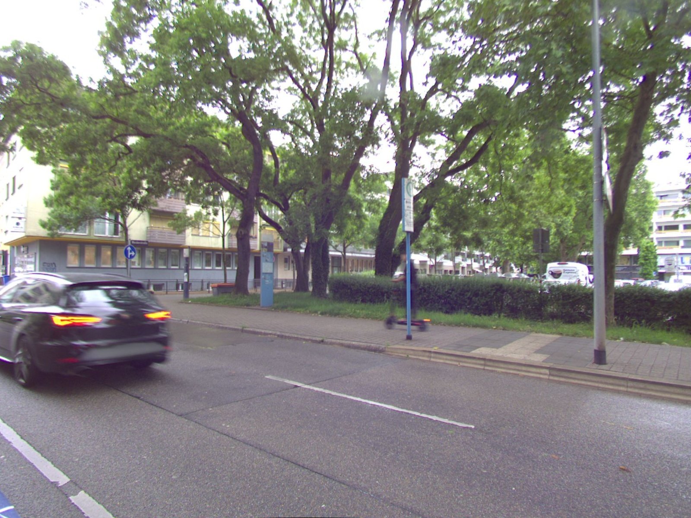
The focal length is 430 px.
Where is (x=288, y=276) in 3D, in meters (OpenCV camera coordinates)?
(-7.09, 2.08, 52.64)

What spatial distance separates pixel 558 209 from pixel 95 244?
3328cm

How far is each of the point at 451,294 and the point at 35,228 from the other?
29.8m

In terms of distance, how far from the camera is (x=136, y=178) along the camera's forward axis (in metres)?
24.1

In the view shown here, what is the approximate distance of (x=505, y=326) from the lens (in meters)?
10.9

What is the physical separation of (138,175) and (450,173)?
1697 cm

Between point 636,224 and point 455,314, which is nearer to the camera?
point 455,314

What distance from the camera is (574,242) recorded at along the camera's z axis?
174 ft

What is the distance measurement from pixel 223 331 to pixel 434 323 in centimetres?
557

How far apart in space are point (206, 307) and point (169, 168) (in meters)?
7.68

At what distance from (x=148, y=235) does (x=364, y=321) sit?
29518mm

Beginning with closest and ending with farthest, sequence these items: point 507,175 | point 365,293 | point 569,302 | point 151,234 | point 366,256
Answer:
1. point 569,302
2. point 365,293
3. point 507,175
4. point 151,234
5. point 366,256

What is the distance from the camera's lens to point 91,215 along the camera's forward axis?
78.1ft

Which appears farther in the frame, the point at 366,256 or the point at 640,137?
the point at 366,256

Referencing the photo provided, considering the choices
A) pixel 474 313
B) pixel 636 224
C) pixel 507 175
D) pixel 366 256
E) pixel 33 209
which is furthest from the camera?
pixel 366 256

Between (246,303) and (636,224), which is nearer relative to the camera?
(246,303)

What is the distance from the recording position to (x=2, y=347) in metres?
5.60

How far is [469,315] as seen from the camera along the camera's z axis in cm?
1291

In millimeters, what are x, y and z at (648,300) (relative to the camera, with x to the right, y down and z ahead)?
(7762, 1030, 11791)

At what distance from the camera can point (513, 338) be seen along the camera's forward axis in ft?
31.1

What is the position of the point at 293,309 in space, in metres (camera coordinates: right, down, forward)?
(-1.88, 1.76, 15.27)

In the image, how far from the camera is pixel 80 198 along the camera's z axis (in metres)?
22.5

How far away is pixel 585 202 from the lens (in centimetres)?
5882
